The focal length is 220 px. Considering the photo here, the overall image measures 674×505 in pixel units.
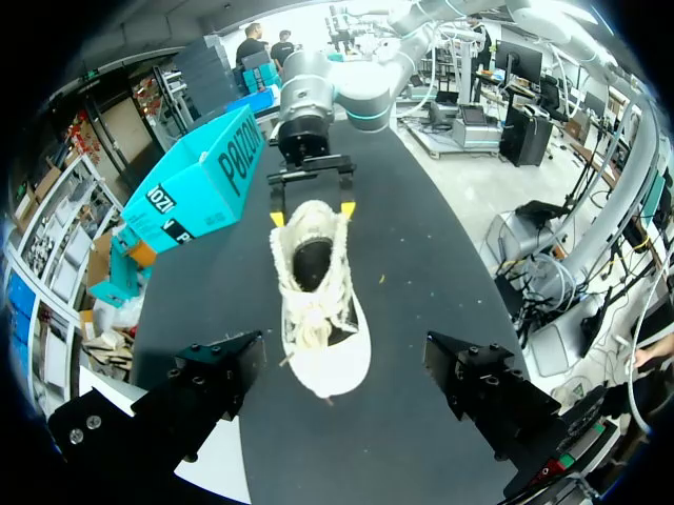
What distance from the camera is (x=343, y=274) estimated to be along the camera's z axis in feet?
0.708

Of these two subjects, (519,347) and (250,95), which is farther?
(250,95)

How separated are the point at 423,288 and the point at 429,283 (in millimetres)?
11

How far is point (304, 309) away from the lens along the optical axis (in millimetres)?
199

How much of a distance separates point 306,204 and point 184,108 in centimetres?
394.2

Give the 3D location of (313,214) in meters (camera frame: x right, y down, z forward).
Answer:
(-0.046, -0.068, 0.331)

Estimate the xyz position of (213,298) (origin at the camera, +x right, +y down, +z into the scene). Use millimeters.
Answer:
(-220, 66, 325)

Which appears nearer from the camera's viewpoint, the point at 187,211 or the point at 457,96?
the point at 187,211

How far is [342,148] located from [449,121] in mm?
2009

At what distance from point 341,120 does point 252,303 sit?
649 millimetres

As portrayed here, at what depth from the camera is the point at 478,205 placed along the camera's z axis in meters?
1.284

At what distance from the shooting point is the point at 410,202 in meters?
0.369

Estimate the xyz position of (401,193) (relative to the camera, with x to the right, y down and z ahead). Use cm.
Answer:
(10.6, -12.0, 38.6)

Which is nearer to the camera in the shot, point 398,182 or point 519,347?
point 519,347

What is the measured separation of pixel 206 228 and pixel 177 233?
82mm

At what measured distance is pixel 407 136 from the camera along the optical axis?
191.2cm

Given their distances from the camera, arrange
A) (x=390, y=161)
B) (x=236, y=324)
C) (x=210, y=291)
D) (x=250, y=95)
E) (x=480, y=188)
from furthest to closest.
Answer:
(x=480, y=188) > (x=250, y=95) > (x=390, y=161) > (x=210, y=291) > (x=236, y=324)

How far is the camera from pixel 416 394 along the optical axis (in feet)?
0.672

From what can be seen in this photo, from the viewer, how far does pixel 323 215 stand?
1.066ft

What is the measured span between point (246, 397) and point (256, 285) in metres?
0.169

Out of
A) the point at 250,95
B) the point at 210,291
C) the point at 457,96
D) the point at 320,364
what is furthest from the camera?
the point at 457,96

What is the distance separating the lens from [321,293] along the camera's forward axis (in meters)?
0.201

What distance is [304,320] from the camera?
0.649 ft
